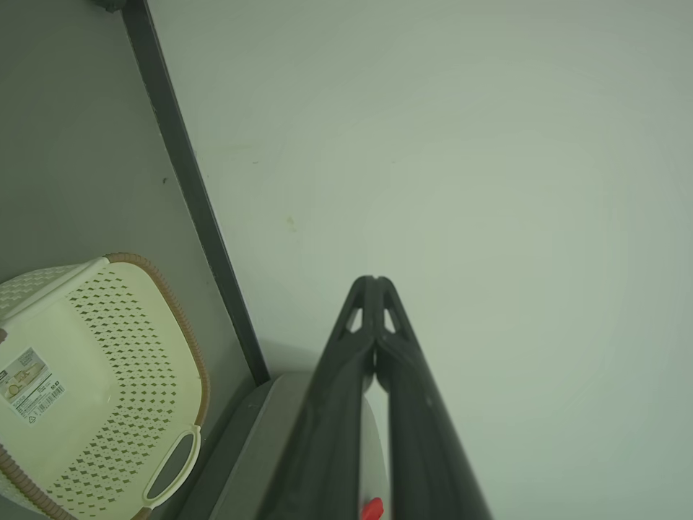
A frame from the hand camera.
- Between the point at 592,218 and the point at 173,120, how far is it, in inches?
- The distance is about 26.7 inches.
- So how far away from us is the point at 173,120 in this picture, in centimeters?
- The camera is 59.7 centimeters from the point at 173,120.
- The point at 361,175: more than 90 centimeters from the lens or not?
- No
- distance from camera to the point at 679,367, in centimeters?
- Depth: 56.6 centimeters.
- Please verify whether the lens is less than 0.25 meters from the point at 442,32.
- No
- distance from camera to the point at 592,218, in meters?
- 0.493 meters, roughly.
